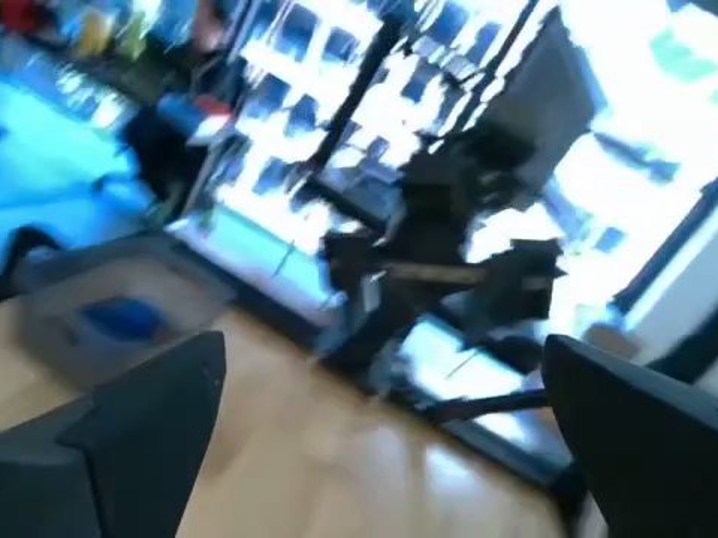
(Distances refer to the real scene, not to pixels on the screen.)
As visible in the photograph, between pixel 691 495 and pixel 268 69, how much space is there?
3684 mm

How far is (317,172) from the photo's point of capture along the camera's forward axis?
1.253m

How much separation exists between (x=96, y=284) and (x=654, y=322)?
136.40 inches

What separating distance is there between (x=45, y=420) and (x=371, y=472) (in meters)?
0.570

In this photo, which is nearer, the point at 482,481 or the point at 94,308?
the point at 94,308

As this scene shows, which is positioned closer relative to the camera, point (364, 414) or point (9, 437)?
point (9, 437)

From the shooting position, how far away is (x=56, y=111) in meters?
3.493

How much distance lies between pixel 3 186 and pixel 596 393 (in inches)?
119.18

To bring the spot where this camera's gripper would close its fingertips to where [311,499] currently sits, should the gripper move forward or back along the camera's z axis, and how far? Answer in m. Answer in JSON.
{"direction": "forward", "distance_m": 0.384}

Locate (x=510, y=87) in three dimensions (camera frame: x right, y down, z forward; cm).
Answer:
(27.8, -33.5, 90.5)

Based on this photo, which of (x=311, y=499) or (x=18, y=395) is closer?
(x=18, y=395)

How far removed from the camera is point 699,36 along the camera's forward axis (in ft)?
10.228

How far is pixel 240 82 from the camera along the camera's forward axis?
256.7 cm

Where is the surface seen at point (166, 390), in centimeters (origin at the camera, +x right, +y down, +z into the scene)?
(-3.1, 2.0, 7.6)

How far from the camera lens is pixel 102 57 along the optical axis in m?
2.001

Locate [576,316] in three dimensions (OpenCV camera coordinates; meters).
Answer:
(1.542, 0.336, 3.503)

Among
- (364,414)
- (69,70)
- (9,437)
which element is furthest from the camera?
(69,70)

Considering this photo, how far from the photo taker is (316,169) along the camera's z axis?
4.142 ft

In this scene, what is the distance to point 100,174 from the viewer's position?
10.336ft

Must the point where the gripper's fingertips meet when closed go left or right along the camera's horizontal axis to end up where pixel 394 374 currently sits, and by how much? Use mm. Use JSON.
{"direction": "right", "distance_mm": 51}

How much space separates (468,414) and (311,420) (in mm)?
262

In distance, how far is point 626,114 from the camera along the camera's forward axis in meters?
3.301

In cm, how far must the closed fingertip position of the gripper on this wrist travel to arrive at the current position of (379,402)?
65.1

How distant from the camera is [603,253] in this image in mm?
3532

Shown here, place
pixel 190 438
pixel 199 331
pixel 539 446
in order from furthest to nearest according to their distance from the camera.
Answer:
pixel 539 446
pixel 199 331
pixel 190 438

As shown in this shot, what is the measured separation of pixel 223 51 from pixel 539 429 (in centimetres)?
239.8

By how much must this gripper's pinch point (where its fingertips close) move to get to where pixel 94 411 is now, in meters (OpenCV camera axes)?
(-0.042, 0.000, -0.044)
